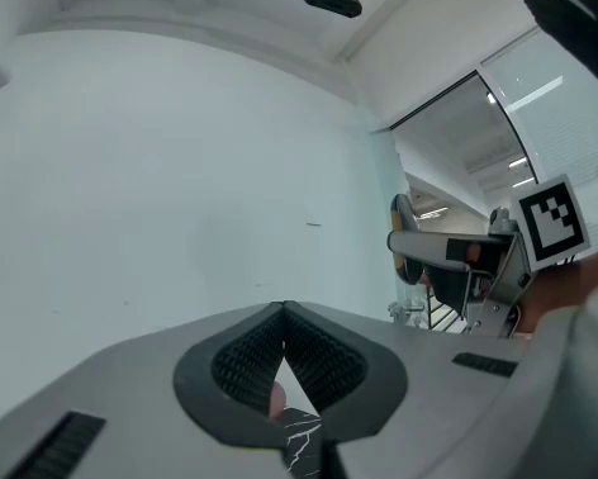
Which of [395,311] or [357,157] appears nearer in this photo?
[395,311]

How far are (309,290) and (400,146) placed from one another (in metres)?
1.71

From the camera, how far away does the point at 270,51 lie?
1072 millimetres

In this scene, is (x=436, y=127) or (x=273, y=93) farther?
(x=436, y=127)

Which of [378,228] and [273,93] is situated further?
[378,228]

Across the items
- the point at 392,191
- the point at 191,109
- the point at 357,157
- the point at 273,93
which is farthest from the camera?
the point at 392,191

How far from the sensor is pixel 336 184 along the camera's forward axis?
104.7cm

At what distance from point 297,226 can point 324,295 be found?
0.36m

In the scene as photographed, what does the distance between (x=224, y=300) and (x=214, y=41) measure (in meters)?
1.65

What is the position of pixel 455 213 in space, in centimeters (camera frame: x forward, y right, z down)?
(505.3, 484.9, -65.2)

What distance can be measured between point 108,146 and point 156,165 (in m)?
0.22

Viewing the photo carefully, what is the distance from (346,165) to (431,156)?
5.857ft

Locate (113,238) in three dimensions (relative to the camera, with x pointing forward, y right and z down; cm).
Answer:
(48.8, -62.9, 2.0)

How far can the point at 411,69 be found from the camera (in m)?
1.18

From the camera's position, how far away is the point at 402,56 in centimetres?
118.4

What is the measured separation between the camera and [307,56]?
1.28 meters

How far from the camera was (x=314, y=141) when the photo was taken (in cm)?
100.2

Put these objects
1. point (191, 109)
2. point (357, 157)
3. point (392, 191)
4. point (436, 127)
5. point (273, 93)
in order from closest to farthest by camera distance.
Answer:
point (191, 109) → point (273, 93) → point (357, 157) → point (392, 191) → point (436, 127)

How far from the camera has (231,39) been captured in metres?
0.91

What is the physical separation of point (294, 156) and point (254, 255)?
539 mm

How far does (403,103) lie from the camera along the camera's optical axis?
1.35 metres

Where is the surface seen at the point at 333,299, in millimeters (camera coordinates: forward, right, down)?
(945, 174, 300)

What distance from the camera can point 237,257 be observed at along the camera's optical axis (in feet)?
2.37
